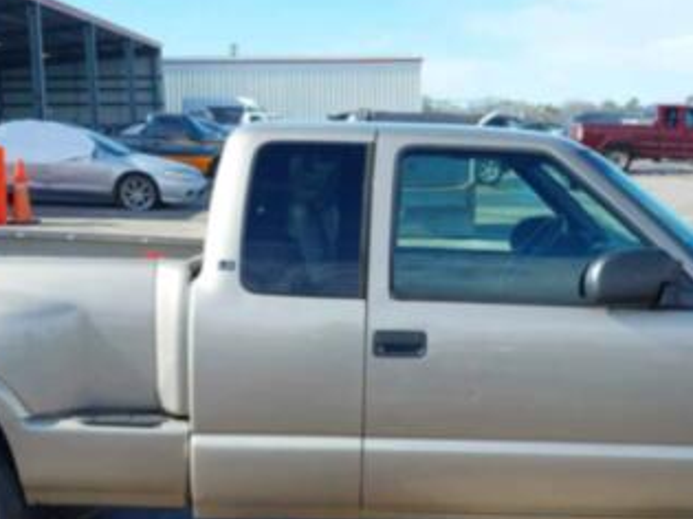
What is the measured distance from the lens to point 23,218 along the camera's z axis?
1631 cm

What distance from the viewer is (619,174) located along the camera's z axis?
3831 mm

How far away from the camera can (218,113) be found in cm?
3425

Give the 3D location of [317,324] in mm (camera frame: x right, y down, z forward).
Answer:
(-101, 233, 3557)

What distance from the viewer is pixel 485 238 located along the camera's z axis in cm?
377

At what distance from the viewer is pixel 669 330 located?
3.52 m

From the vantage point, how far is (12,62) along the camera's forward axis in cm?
5033

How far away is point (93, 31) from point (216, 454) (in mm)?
39156

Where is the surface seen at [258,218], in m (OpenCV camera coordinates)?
(-0.32, -0.15, 3.70)

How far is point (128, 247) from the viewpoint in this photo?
4.98 meters

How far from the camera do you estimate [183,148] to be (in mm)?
23605

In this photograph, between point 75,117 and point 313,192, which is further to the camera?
point 75,117

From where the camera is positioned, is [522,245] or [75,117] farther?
[75,117]

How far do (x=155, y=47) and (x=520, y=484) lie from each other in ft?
159

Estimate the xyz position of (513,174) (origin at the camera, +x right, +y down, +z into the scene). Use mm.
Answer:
(636, -319, 3801)

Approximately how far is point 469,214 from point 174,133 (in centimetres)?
2091

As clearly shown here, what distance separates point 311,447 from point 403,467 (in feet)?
1.14

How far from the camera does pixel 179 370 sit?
366 cm

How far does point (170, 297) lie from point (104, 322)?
0.90ft

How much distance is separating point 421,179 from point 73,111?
167 ft
